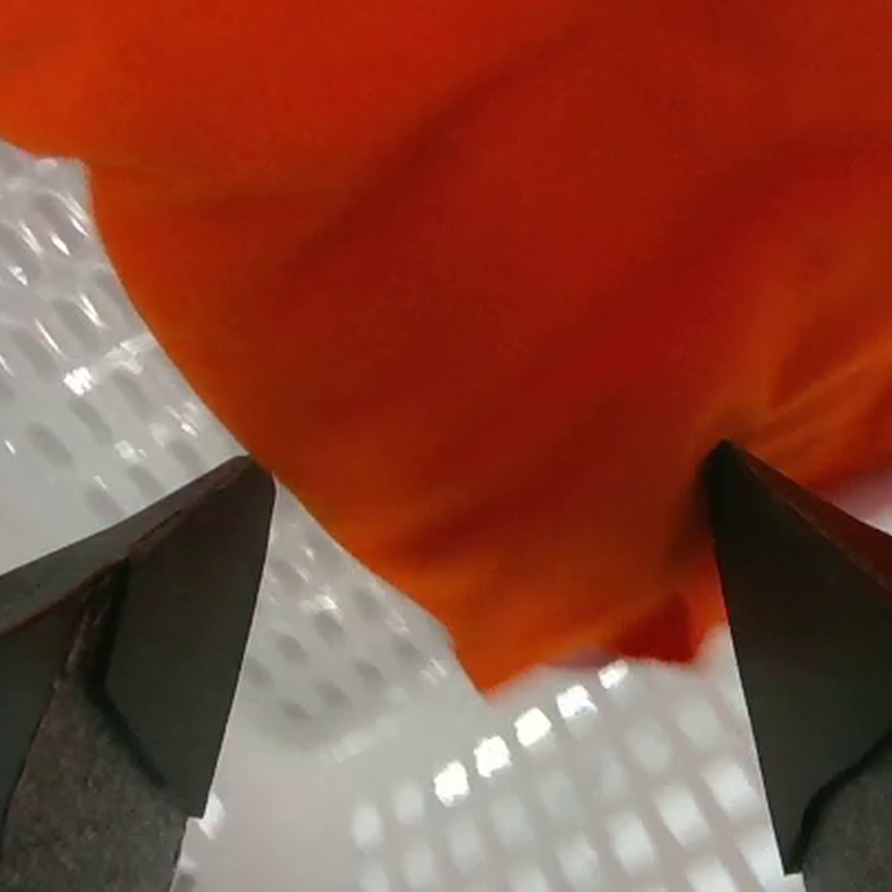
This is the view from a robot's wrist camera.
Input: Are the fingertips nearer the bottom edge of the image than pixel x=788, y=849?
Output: no
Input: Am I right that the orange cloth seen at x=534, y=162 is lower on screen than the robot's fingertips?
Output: no
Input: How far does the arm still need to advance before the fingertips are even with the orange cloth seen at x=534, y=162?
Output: 3 centimeters
